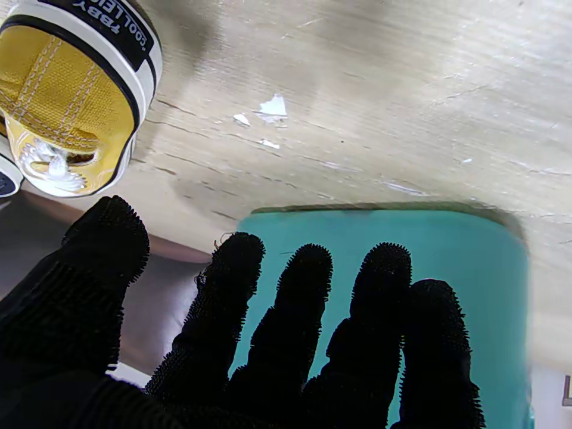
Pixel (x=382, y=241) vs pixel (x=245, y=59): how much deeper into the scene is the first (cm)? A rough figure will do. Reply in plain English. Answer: 7 cm farther.
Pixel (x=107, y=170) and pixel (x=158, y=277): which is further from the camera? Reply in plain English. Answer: Pixel (x=158, y=277) is the more distant one.
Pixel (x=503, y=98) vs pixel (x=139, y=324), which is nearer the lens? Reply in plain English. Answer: Pixel (x=503, y=98) is nearer.
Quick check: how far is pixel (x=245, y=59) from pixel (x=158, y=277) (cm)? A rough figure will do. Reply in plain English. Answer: roughly 47 cm
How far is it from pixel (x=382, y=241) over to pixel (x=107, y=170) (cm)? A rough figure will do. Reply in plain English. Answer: Just about 16 cm.
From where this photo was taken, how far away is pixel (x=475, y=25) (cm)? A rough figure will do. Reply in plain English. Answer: That's 11 cm.
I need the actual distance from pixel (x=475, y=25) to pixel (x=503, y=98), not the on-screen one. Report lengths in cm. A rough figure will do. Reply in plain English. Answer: Roughly 3 cm.
